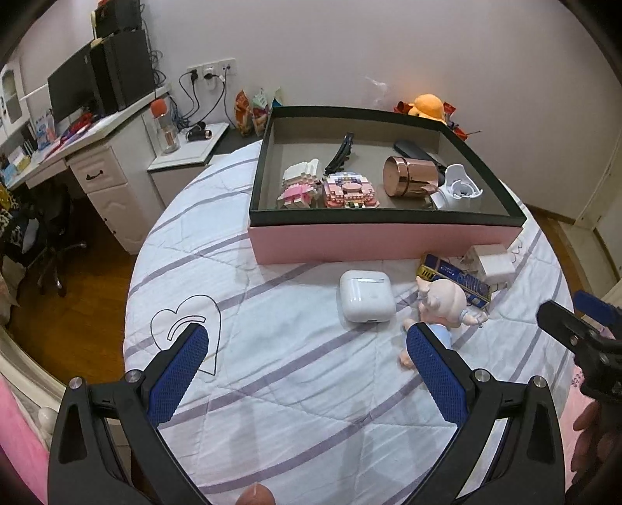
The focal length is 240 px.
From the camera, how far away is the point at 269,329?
16.9 centimetres

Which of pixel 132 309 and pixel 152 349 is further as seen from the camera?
pixel 132 309

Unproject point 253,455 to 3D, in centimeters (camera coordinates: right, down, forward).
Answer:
(-3.3, 12.9, 11.2)

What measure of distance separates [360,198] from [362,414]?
7.32 inches

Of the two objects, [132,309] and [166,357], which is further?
[132,309]

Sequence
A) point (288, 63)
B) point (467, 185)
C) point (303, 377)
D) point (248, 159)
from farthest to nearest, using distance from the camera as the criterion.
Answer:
point (288, 63), point (248, 159), point (467, 185), point (303, 377)

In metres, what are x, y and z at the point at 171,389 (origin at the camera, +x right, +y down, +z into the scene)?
(-0.049, 0.049, 0.068)

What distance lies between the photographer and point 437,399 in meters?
0.070

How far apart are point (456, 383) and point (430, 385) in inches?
0.75

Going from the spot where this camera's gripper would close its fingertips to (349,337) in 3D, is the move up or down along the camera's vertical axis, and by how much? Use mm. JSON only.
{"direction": "down", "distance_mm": 25}

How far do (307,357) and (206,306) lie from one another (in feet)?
0.290

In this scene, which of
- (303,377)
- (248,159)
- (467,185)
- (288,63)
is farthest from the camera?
(288,63)

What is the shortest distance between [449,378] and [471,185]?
0.234 m

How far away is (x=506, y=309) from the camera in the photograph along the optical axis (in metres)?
0.171

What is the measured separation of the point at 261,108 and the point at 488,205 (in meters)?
0.989

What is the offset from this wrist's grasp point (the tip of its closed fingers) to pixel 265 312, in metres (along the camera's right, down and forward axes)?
(-0.030, 0.008, 0.047)

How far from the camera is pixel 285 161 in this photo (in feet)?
0.983

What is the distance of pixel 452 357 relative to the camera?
73 mm

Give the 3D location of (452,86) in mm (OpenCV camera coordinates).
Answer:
(739, -854, 804)

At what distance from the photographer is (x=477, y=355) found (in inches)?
5.87

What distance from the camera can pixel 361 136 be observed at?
332 millimetres

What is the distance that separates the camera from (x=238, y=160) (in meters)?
0.306

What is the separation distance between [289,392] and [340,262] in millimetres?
115

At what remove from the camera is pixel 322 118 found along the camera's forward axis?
12.34 inches

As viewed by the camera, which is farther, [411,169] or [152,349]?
[411,169]

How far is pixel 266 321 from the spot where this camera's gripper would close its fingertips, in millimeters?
53

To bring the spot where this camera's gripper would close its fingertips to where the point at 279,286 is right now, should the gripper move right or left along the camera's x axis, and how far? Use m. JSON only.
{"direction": "left", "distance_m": 0.021}
